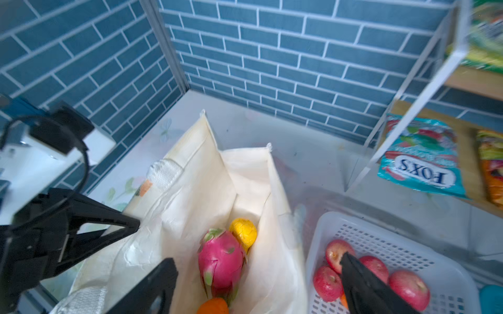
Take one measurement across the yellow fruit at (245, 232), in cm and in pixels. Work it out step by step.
Actual size ≈ 6.0 cm
Opposite edges: (235, 219), (253, 243)
Size in the image = √((253 − 235)² + (243 − 219)²) = 30 px
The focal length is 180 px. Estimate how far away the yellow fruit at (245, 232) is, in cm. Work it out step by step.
Distance from the camera = focal length × actual size / size in the image = 180 × 6.0 / 30 = 36.0 cm
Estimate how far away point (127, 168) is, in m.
0.580
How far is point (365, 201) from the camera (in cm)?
49.0
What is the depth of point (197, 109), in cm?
71.3
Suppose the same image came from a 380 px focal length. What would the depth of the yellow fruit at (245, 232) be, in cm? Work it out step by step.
Distance from the camera = focal length × actual size / size in the image = 380 × 6.0 / 30 = 76.0 cm
